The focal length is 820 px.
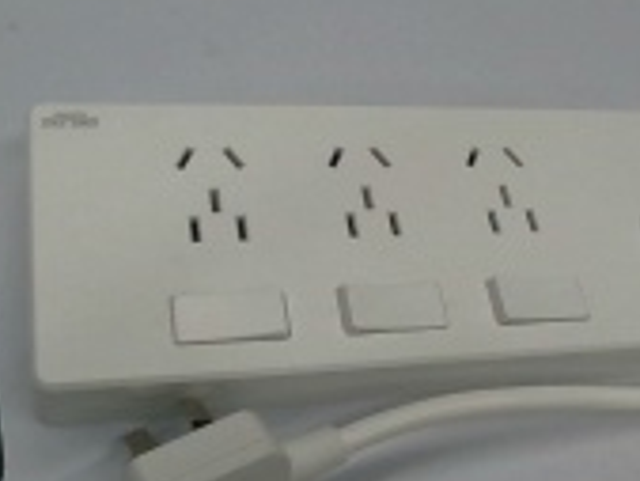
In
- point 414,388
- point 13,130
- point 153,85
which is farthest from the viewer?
point 153,85

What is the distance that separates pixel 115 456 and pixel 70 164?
79 millimetres

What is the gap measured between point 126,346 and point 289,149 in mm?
77

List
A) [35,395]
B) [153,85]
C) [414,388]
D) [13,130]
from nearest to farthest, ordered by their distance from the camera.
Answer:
[35,395]
[414,388]
[13,130]
[153,85]

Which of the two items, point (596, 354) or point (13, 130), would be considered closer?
point (596, 354)

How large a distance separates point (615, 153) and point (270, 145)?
0.112m

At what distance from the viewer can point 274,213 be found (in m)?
0.229

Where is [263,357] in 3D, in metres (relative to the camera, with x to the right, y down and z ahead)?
(-0.014, 0.030, 0.206)

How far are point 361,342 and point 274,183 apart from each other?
0.053 meters

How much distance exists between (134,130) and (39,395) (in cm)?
8.0

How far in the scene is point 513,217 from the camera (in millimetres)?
245

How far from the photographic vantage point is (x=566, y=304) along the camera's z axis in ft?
0.760

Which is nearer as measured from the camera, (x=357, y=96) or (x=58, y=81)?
(x=58, y=81)

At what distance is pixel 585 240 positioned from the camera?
0.247 metres

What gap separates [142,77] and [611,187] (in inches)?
6.11

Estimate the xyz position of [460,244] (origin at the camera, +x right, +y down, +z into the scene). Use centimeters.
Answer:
(4.0, 0.1, 23.5)

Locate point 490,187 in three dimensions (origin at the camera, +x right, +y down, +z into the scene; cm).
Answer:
(5.1, -1.5, 24.9)

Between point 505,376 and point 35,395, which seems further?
point 505,376

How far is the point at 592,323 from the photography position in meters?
0.232

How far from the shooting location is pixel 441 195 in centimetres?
24.3

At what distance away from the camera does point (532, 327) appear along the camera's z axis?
0.227 m

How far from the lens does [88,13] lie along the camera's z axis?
11.29 inches

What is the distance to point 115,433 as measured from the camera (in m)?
0.213
